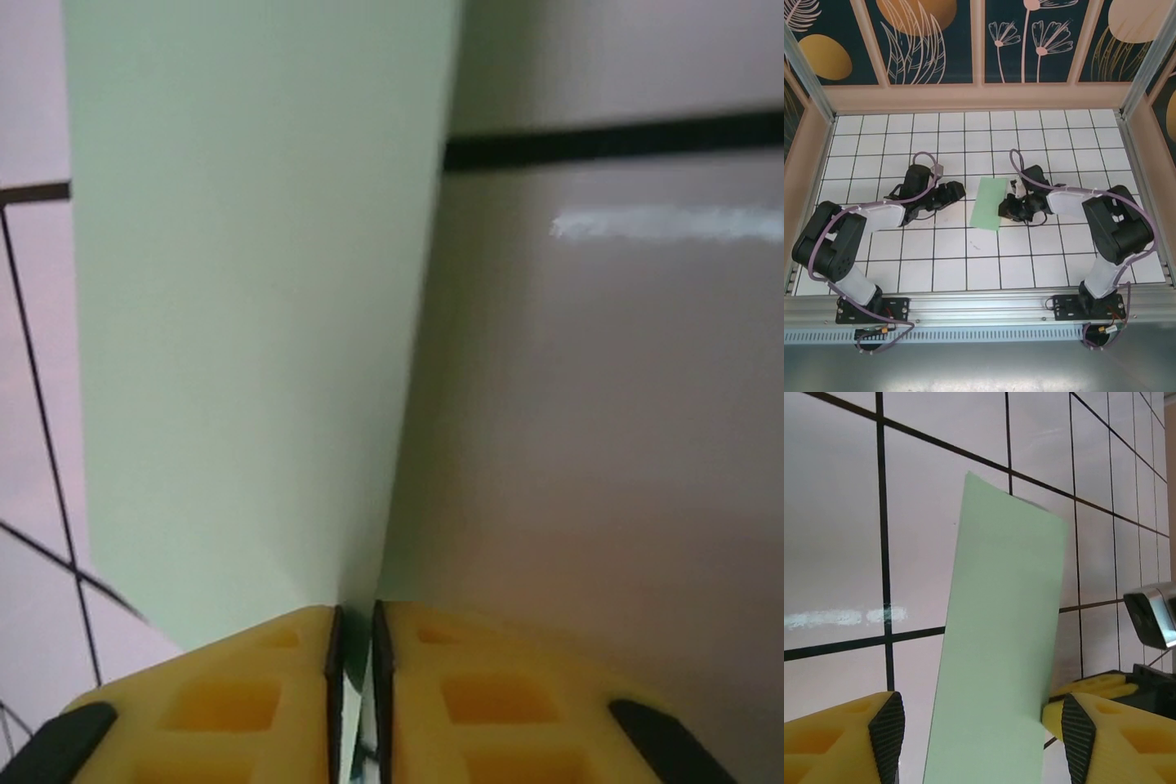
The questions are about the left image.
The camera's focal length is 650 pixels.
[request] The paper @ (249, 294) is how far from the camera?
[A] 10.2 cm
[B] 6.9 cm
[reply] A
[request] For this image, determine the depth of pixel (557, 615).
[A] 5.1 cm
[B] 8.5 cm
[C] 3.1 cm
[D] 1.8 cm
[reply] B
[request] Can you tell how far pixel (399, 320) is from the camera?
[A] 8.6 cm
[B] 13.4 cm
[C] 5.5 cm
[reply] A
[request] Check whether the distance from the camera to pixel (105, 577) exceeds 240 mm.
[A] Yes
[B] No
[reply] B
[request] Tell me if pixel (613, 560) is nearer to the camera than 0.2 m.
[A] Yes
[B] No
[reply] A
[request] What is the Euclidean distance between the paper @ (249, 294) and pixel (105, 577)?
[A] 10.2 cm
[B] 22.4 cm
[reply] A
